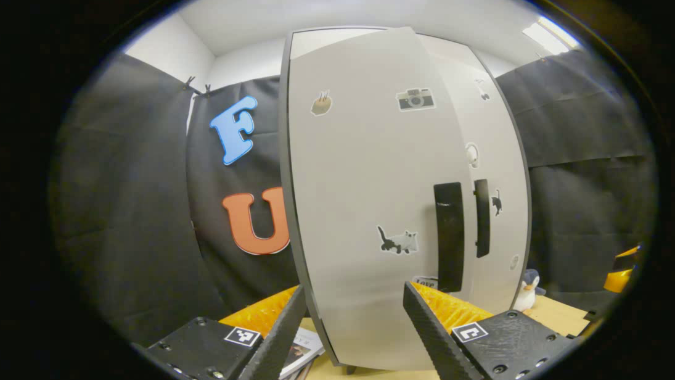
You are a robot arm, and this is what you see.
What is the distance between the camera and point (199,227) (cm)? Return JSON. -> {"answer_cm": 71.8}
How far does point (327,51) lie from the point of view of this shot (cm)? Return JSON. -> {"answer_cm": 28.5}
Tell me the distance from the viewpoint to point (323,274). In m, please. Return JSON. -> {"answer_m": 0.275}
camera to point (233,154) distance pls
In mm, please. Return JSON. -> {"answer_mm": 780}
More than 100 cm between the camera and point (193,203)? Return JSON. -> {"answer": false}
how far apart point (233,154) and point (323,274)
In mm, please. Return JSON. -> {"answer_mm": 744}
